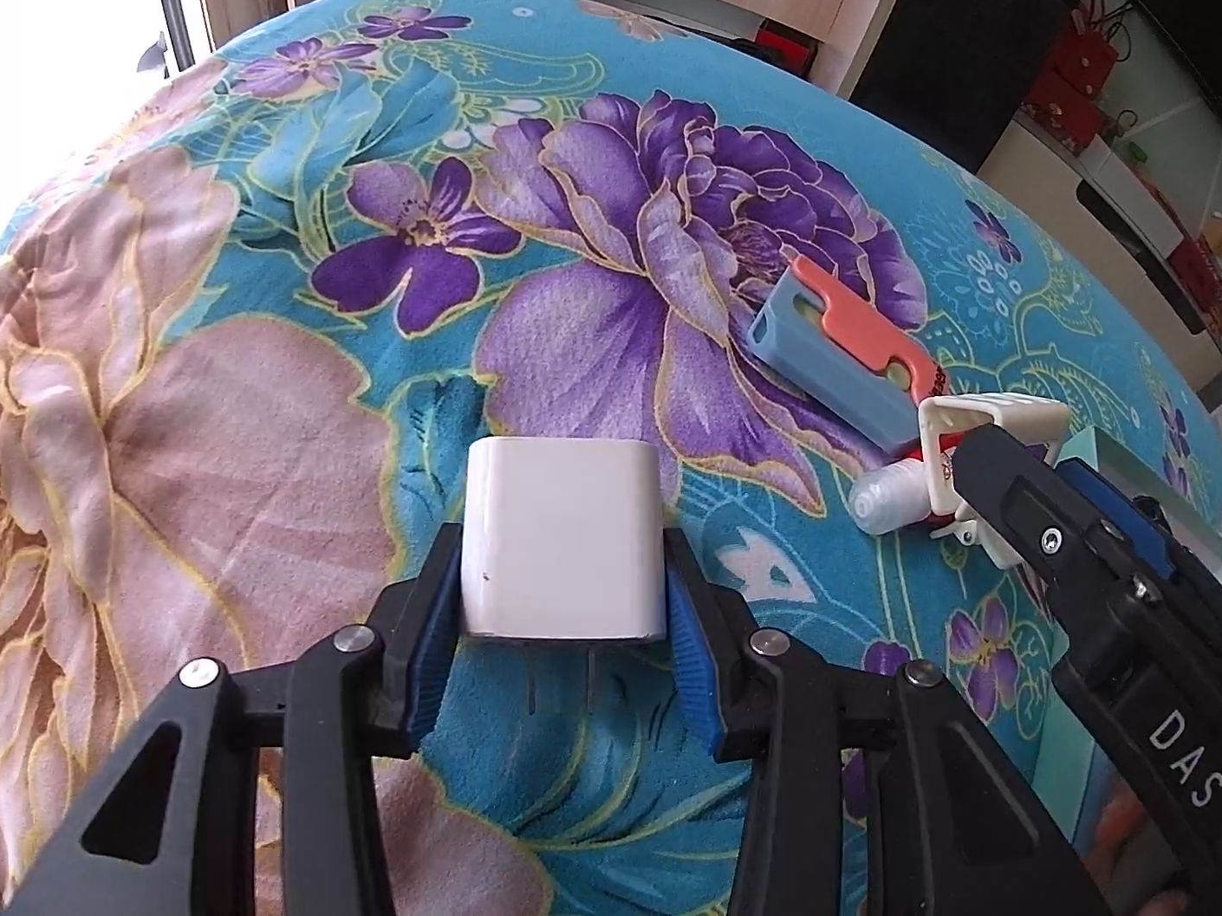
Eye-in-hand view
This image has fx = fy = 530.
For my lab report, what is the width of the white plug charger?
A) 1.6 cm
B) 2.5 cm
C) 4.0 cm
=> C) 4.0 cm
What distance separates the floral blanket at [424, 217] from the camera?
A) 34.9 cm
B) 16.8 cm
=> B) 16.8 cm
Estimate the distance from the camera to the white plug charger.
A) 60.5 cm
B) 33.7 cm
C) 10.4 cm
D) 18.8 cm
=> C) 10.4 cm
